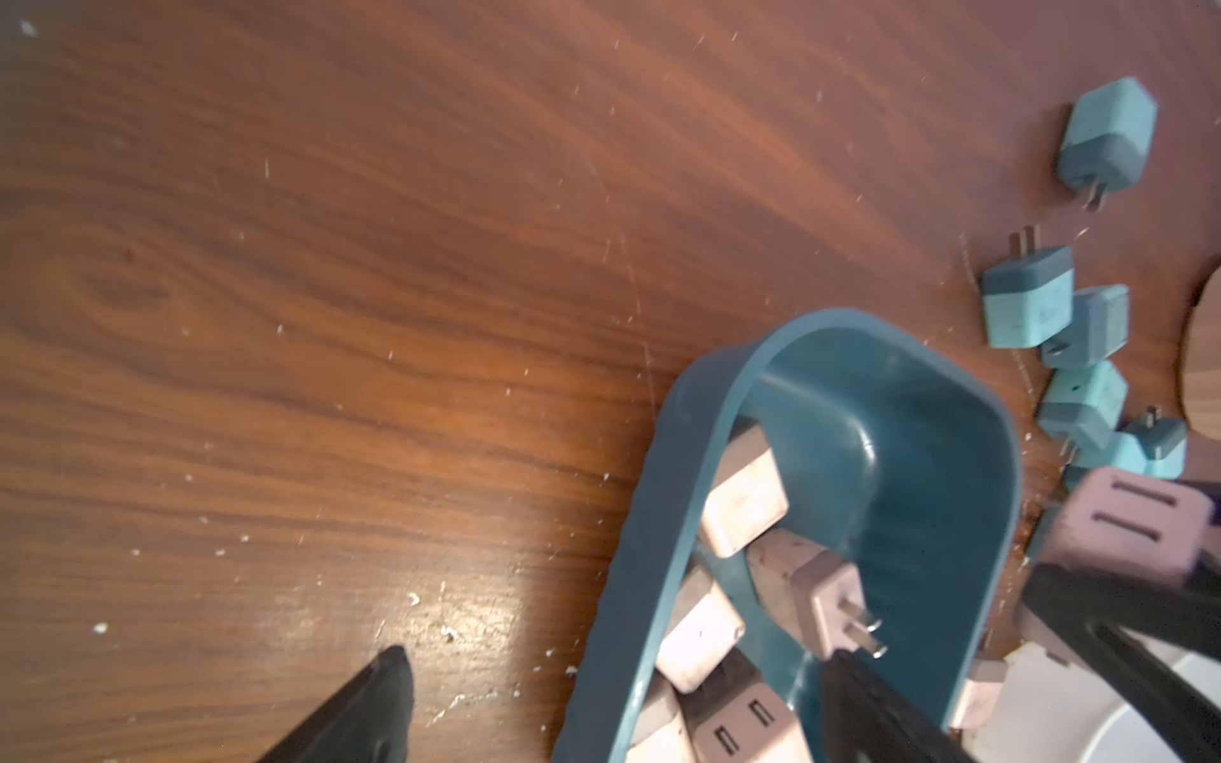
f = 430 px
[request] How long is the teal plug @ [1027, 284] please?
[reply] approximately 65 mm
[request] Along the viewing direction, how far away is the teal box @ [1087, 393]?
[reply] approximately 275 mm
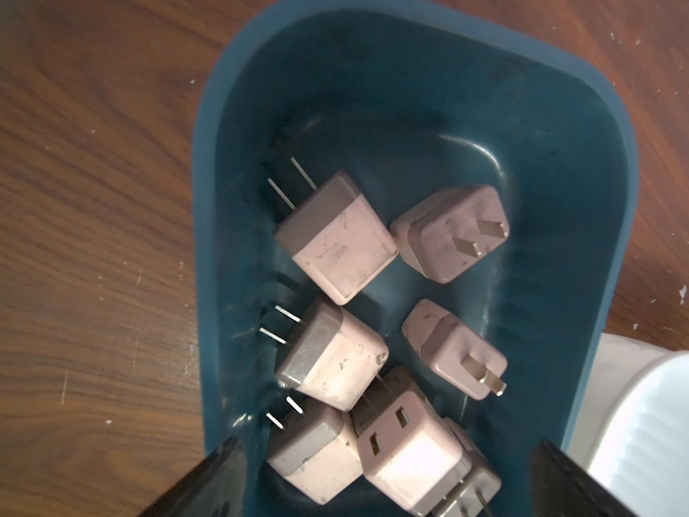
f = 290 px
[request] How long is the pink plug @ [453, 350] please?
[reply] approximately 59 mm
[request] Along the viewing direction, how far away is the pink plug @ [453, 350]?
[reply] approximately 135 mm
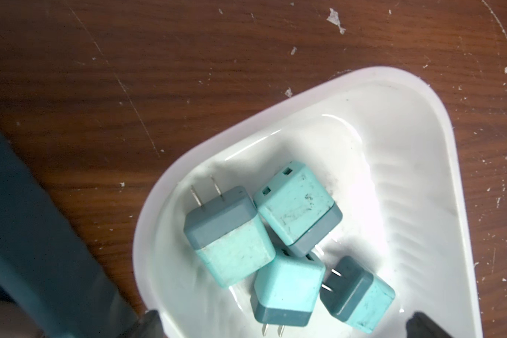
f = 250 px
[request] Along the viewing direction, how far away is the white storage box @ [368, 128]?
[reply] approximately 176 mm
